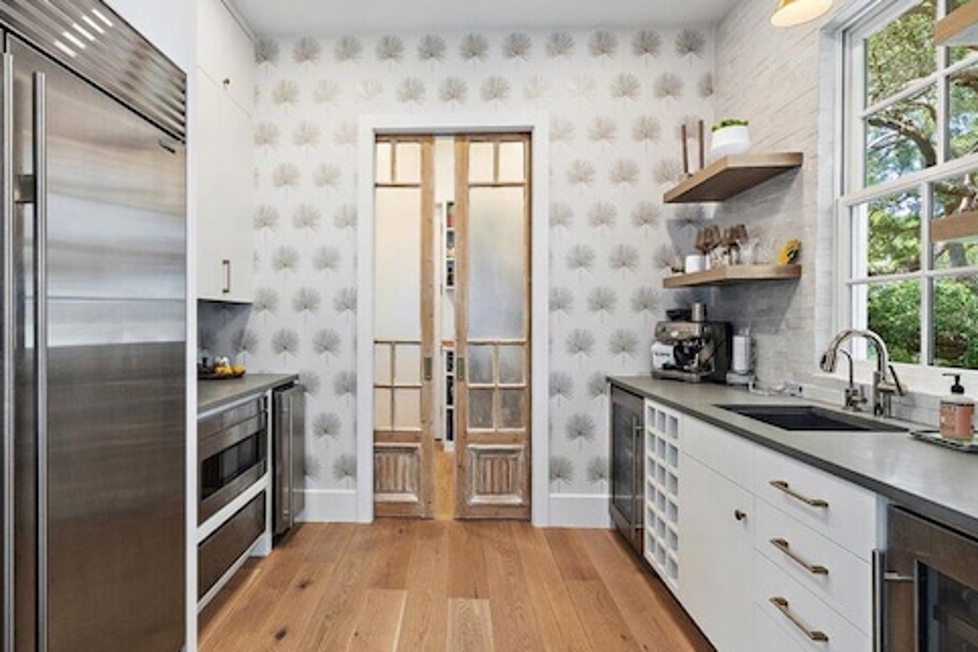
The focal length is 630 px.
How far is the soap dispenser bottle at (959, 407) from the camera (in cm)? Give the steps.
Edges: (957, 374), (956, 441)
Actual size ≈ 17.1 cm
Size in the image = √((957 - 956)² + (441 - 374)²) = 67 px
Distance from the camera = focal length · actual size / size in the image = 630 · 17.1 / 67 = 160.8 cm
